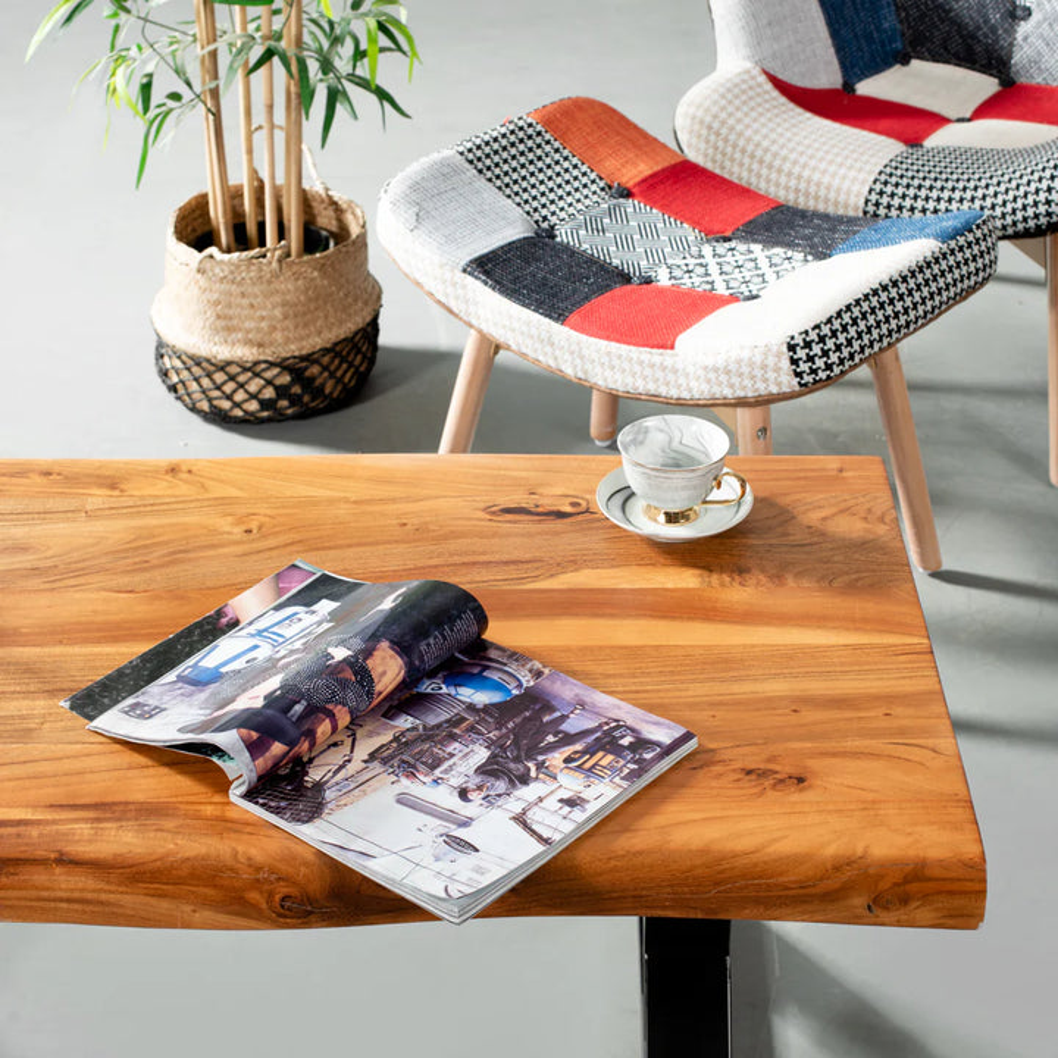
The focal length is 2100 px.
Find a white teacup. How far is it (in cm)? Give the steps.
Location: (675, 465)
Opposite edges: (622, 431), (736, 501)
Apparent size = √((736 - 622)² + (501 - 431)²) = 134 px
True size ≈ 11.4 cm
Depth = focal length × true size / apparent size = 2100 × 11.4 / 134 = 178.7 cm
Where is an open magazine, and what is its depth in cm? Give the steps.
Location: (390, 729)
Opposite edges: (121, 667), (632, 791)
Apparent size = √((632 - 121)² + (791 - 667)²) = 526 px
True size ≈ 38.3 cm
Depth = focal length × true size / apparent size = 2100 × 38.3 / 526 = 152.9 cm
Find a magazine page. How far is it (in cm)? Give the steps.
Location: (470, 778)
Opposite edges: (250, 808), (691, 733)
Apparent size = √((691 - 250)² + (808 - 733)²) = 447 px
True size ≈ 31.9 cm
Depth = focal length × true size / apparent size = 2100 × 31.9 / 447 = 149.9 cm
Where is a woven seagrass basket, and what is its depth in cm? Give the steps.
Location: (266, 318)
Opposite edges: (155, 353), (378, 285)
Apparent size = √((378 - 155)² + (353 - 285)²) = 233 px
True size ≈ 29.4 cm
Depth = focal length × true size / apparent size = 2100 × 29.4 / 233 = 265.0 cm
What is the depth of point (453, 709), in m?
1.565
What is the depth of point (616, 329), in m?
2.140
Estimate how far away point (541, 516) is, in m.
1.792
